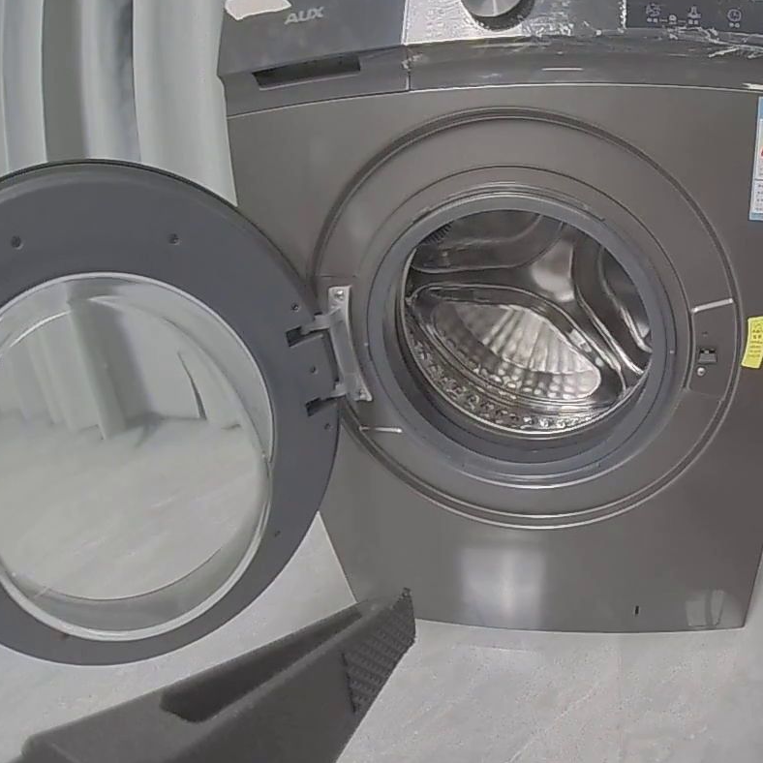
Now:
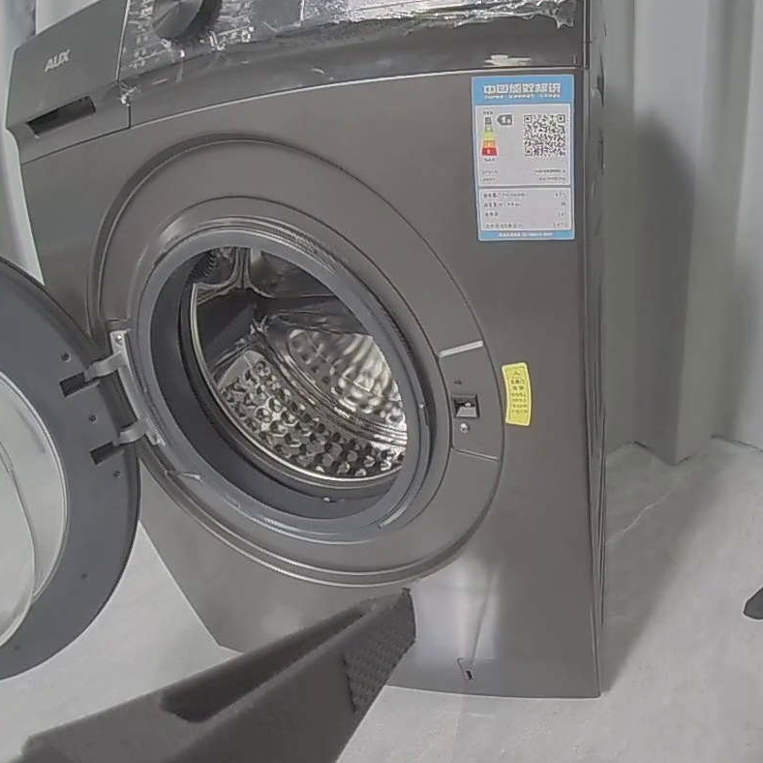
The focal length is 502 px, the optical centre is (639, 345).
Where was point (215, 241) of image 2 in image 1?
[489, 204]
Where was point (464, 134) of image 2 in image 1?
[749, 138]
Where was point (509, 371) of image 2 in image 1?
[753, 323]
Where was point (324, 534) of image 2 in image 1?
[529, 479]
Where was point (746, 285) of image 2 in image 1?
out of view
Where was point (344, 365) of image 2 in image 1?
[500, 335]
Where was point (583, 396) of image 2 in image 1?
out of view
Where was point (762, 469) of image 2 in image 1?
out of view
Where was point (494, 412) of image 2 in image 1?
[731, 358]
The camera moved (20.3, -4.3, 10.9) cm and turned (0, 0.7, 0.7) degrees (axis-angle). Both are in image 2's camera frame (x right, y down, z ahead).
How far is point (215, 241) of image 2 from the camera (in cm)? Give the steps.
Same point in image 1: (489, 204)
Lens distortion: too large to triangulate
Estimated depth ≈ 32.5 cm
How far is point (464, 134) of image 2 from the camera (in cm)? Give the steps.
Same point in image 1: (749, 138)
Lens distortion: too large to triangulate
Estimated depth ≈ 30.6 cm
